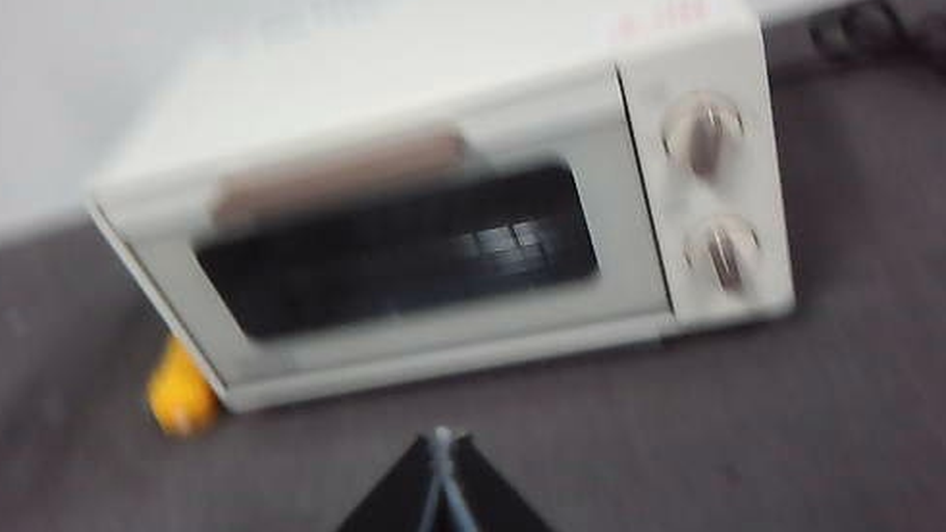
Prompt: how far ahead along the gripper direction is the oven near (453, 157)
No need to be exact.
Response: ~12 in

Prompt: Is the gripper pointing at the oven near (453, 157) tightly enough, meaning within 2 in?
Response: Yes

